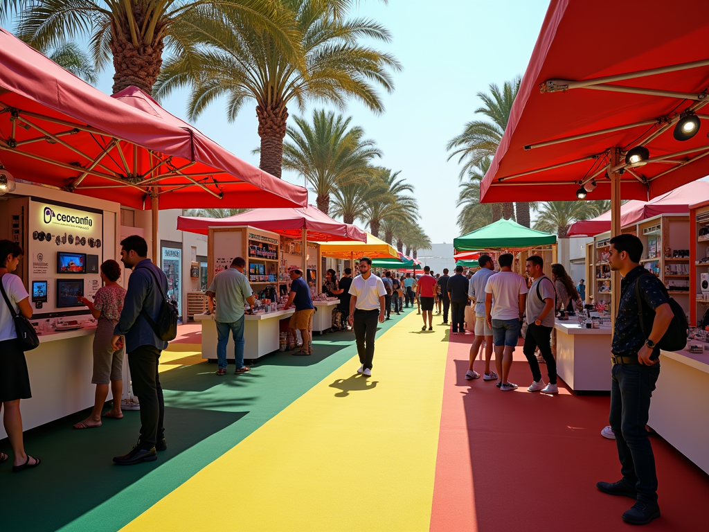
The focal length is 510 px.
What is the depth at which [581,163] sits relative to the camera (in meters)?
6.47

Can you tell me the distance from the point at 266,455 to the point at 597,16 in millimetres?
4357

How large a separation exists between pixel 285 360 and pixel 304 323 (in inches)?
35.2

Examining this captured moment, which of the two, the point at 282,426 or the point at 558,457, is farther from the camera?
the point at 282,426

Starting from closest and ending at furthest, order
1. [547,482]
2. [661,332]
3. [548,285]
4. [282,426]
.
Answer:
[661,332] → [547,482] → [282,426] → [548,285]

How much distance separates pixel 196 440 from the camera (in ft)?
17.3

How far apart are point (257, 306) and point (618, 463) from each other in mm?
7357

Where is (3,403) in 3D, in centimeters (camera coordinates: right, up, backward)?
(-302, -118, -438)

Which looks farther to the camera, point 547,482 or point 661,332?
point 547,482

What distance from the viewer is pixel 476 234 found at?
1352 centimetres

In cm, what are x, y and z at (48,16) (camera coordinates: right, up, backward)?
(-622, 507, -1034)

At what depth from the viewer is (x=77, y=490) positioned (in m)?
4.01

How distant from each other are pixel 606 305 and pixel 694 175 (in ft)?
14.2

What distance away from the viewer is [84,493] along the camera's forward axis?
13.0 ft

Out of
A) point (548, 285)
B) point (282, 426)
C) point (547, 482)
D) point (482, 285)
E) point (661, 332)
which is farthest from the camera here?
point (482, 285)

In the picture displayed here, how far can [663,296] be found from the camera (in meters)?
3.57

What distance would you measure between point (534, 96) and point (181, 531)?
4.02m

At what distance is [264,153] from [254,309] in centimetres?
724

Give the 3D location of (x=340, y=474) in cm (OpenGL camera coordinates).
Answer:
(-12, -181, -443)

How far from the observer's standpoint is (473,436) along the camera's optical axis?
18.0ft

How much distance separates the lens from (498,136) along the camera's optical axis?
75.0 feet

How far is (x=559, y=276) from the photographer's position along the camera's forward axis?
829 centimetres

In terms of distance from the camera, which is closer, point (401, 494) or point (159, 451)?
point (401, 494)
